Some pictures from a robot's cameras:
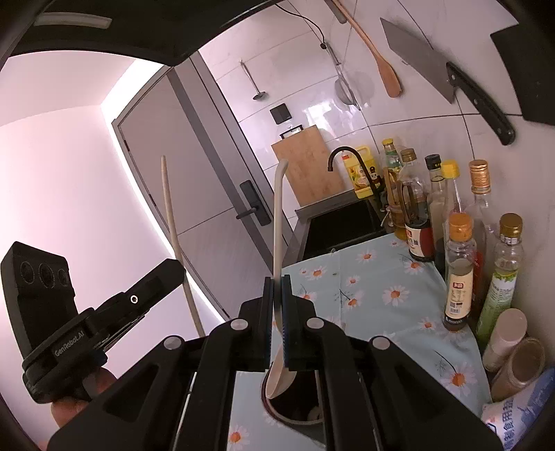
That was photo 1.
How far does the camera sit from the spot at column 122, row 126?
1180 millimeters
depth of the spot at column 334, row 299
483 millimeters
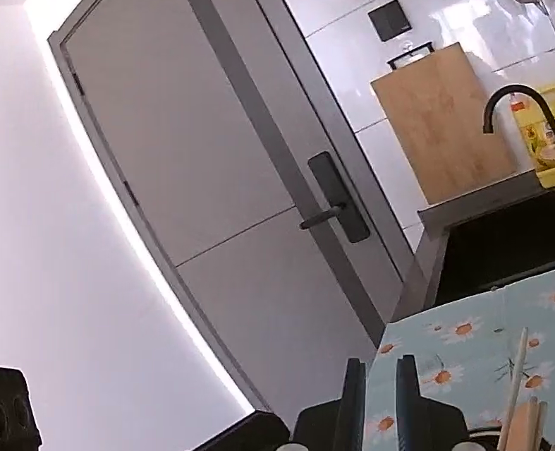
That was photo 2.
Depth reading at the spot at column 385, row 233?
1229 millimeters
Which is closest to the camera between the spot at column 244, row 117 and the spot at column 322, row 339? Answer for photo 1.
The spot at column 322, row 339
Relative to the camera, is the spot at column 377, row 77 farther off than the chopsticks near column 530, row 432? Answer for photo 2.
Yes
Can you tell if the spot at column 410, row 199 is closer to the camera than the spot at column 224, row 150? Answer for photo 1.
Yes
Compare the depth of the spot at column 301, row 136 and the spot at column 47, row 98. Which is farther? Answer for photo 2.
The spot at column 47, row 98
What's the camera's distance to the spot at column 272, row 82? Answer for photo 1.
889 millimeters
